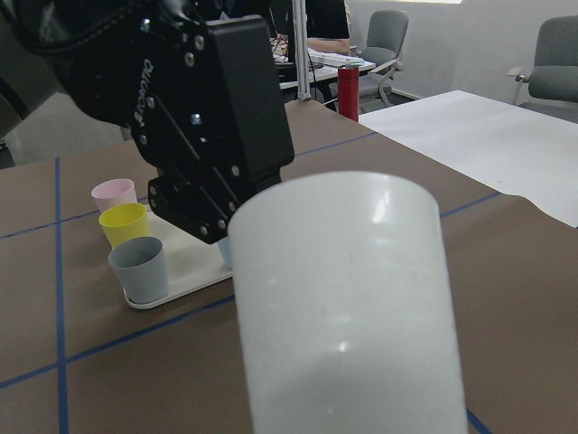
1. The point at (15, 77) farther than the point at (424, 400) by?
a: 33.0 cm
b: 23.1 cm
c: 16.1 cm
c
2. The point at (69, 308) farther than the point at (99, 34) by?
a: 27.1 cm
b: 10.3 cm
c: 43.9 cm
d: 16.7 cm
c
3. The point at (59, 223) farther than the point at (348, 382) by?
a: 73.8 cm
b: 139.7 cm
a
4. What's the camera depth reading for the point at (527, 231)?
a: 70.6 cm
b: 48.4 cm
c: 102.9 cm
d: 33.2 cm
a
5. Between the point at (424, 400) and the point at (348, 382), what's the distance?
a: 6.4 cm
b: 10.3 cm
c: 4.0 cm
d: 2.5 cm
d
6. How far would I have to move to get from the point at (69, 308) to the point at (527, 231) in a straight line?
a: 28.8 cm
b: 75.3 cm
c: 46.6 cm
b
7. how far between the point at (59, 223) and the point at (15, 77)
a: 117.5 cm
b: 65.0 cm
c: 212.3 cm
b
